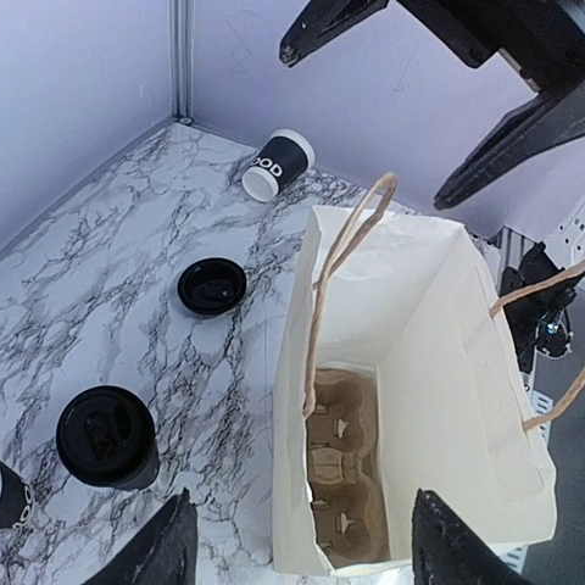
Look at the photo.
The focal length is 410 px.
From the wrist camera's view, if the gripper slides right, is it moving away from or toward the black lid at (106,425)?
Away from

If the black lid switched sides relative to the gripper, would it end up on the camera's left?
No

